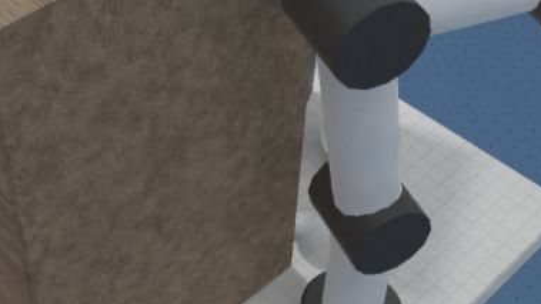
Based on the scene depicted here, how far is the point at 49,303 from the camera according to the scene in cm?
77.9

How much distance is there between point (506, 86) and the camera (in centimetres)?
250.1

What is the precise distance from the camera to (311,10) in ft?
2.275

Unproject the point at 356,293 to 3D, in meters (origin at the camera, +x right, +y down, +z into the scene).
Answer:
(0.077, 0.128, 0.942)

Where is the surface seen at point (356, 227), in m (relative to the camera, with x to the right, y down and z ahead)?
(0.071, 0.062, 0.859)

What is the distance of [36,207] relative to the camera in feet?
2.296

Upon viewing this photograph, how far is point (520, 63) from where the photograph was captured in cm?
256.0

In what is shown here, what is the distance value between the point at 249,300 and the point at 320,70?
0.370m

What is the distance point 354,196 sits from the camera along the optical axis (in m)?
0.840

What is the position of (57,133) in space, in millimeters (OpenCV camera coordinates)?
(-143, -12, 672)

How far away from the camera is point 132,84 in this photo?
2.305 ft

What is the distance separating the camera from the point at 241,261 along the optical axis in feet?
3.238

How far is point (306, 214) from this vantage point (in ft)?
3.516
